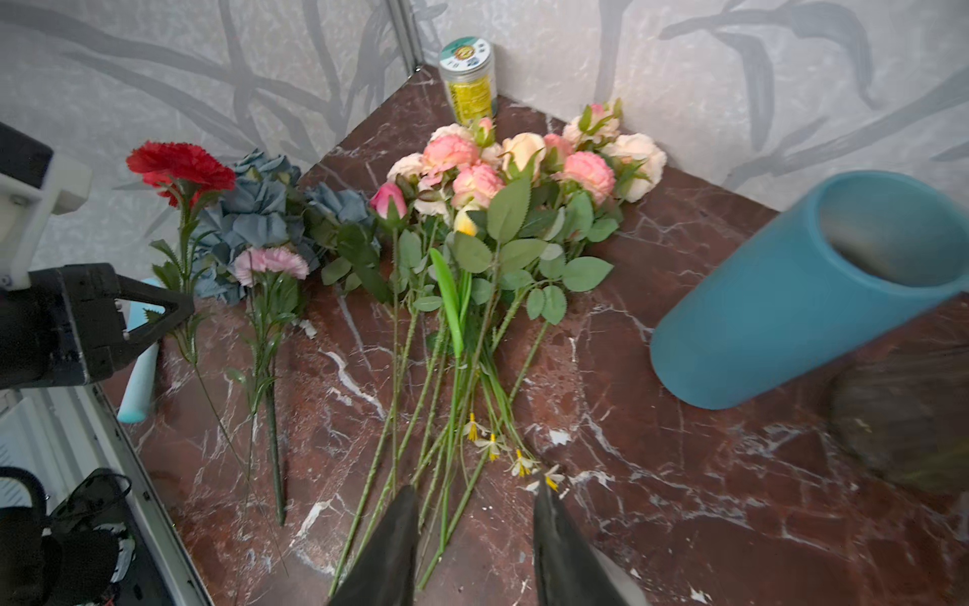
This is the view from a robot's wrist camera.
gripper translation to the blue hydrangeas at <257, 210>:
24.7 cm to the left, then 0.6 cm up, then 32.4 cm forward
